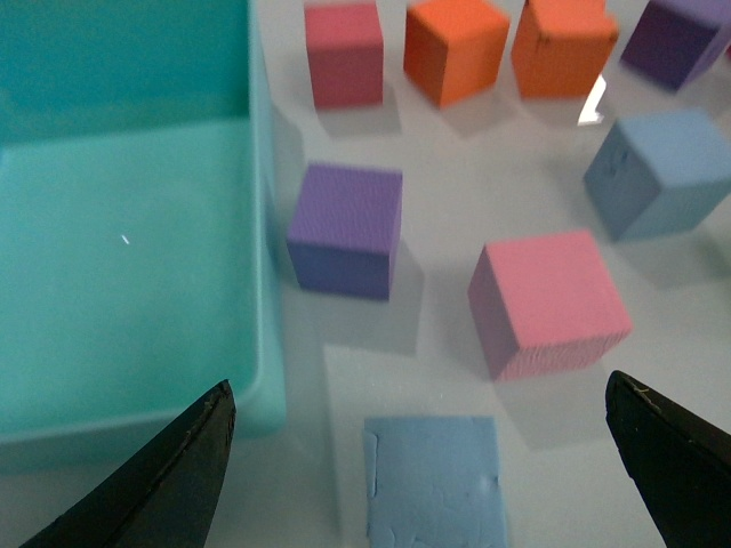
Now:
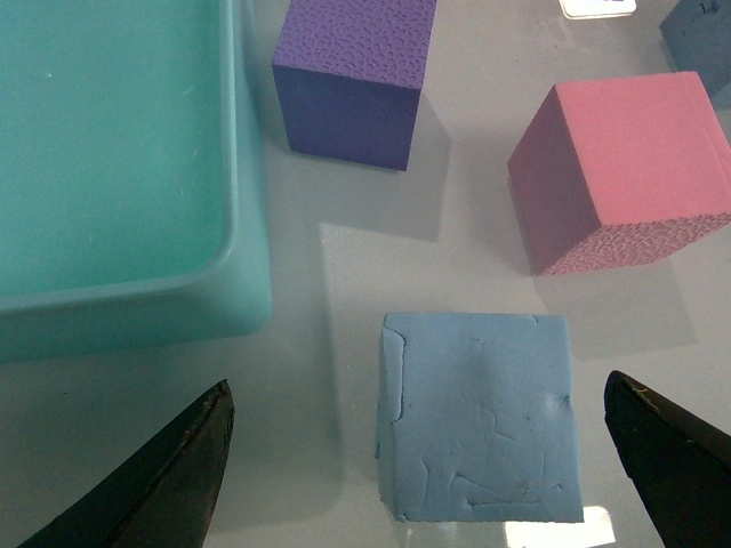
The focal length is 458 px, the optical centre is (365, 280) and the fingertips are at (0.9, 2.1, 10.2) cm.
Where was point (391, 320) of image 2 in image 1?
[368, 424]
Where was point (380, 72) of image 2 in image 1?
[360, 240]
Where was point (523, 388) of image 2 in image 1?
[463, 472]
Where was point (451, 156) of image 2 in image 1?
[425, 286]
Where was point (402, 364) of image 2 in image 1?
[376, 456]
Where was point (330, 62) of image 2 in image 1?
[326, 235]
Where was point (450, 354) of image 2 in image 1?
[410, 447]
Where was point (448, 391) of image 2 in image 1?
[409, 474]
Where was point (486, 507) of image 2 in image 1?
out of view
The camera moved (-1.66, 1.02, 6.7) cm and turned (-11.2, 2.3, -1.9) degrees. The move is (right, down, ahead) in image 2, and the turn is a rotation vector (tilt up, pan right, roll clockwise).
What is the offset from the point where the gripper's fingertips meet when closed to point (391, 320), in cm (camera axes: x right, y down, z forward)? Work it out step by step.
In image 1: (368, 424)
Lens distortion: small
Corrected for the turn = (368, 424) rotated by (11.2, -2.3, 1.9) degrees = (347, 330)
Shift in x = 347 - 391 = -44 px
Pixels from centre = 347 - 365 = -18 px
Depth = (focal length × move right - pixels from centre × move ahead) / shift = (458 × (-1.66) - (-18) × 6.7) / (-44) = (-760.28 - (-120.6)) / (-44) = -639.68 / (-44) = 14.5 cm
Right of the camera = (x - centre x) × depth / focal length = (391 - 365) × 14.5 / 458 = 0.8 cm
Down from the camera = (y - centre y) × depth / focal length = (320 - 280) × 14.5 / 458 = 1.3 cm
Offset = (right, down, depth) - fingertips = (0.8, 1.3, 14.5) - (0.9, 2.1, 10.2) = (-0.1, -0.8, 4.3) cm
Would the fingertips close on that exact spot? no
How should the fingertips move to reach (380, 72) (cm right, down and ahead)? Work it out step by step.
In image 1: (360, 240)
Lens distortion: small
Corrected for the turn = (360, 240) rotated by (11.2, -2.3, 1.9) degrees = (344, 146)
Shift in y = 146 - 72 = 74 px
Pixels from centre = 146 - 280 = -134 px
Depth = (focal length × move down - pixels from centre × move ahead) / shift = (458 × 1.02 - (-134) × 6.7) / 74 = (467.16 - (-897.8)) / 74 = 1364.96 / 74 = 18.4 cm
Right of the camera = (x - centre x) × depth / focal length = (380 - 365) × 18.4 / 458 = 0.6 cm
Down from the camera = (y - centre y) × depth / focal length = (72 - 280) × 18.4 / 458 = -8.4 cm
Offset = (right, down, depth) - fingertips = (0.6, -8.4, 18.4) - (0.9, 2.1, 10.2) = (-0.3, -10.5, 8.2) cm
Would the fingertips close on that exact spot? no
